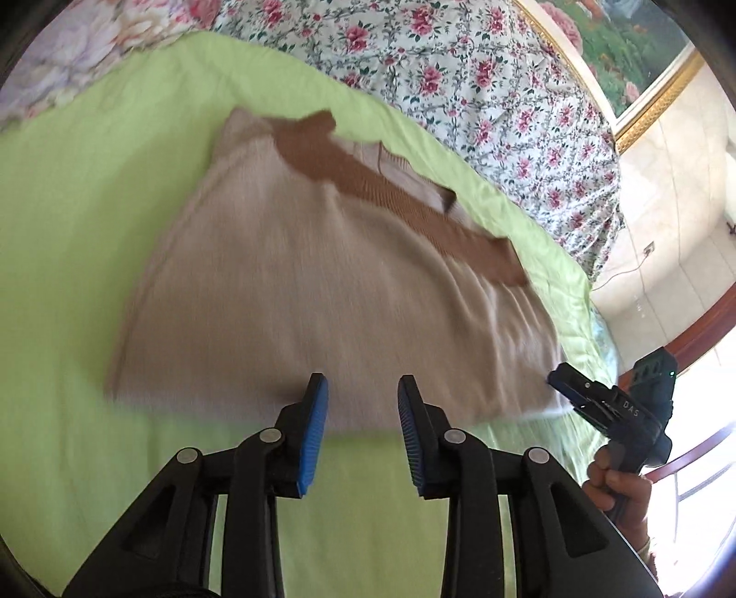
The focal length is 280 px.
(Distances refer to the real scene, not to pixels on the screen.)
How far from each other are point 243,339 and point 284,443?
0.066 m

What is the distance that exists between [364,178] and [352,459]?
0.246 meters

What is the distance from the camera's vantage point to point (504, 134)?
0.437 metres

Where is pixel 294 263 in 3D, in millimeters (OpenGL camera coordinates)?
(-41, 26, -161)

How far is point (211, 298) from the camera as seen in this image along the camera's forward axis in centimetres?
12.5

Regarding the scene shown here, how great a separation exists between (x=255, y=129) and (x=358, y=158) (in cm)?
12.8

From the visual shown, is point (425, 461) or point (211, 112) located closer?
point (425, 461)

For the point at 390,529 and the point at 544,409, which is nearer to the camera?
the point at 390,529

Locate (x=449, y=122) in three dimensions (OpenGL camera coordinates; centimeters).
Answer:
(15.6, 34.0, -41.9)

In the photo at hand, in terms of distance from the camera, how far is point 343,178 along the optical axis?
0.788 ft

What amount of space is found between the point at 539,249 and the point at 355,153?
52.8cm

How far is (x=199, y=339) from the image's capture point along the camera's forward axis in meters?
0.114

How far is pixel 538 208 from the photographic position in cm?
58.1

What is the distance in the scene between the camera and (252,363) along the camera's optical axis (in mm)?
123

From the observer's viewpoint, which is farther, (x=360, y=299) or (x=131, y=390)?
(x=360, y=299)

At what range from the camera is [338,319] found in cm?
16.3

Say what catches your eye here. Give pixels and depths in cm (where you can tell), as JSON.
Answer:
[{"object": "green sheet", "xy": [83, 239]}, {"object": "pale pink knitted garment", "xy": [294, 294], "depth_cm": 15.3}, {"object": "floral quilt", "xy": [483, 83], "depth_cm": 34.3}, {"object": "brown ribbed band", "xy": [395, 197]}]

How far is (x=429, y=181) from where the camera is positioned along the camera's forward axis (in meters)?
0.374
